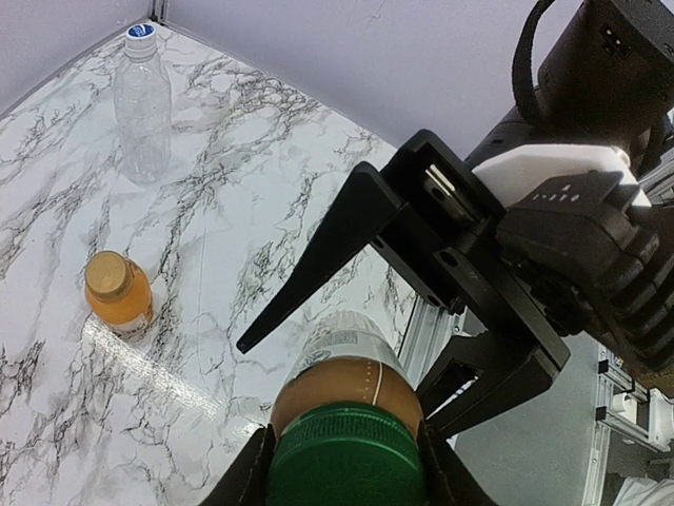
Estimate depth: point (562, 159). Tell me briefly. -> Approximately 7.4 cm.
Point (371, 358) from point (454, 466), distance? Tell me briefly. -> Around 5.0 cm.
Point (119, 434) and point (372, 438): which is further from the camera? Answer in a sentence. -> Point (119, 434) is further.
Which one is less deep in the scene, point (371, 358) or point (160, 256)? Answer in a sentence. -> The closer one is point (371, 358).
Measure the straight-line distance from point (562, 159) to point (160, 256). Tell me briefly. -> Looks like 41.2 cm.
